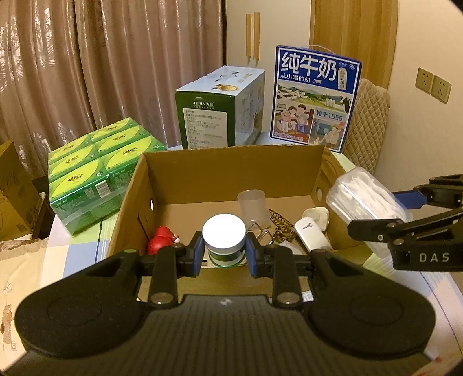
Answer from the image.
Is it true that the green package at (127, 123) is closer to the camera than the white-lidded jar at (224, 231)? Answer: no
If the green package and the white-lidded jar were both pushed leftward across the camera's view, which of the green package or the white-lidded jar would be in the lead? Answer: the green package
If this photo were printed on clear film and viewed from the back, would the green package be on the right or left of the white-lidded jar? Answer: right
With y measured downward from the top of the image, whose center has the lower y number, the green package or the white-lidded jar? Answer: the green package
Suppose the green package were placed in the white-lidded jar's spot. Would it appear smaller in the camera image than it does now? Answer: no
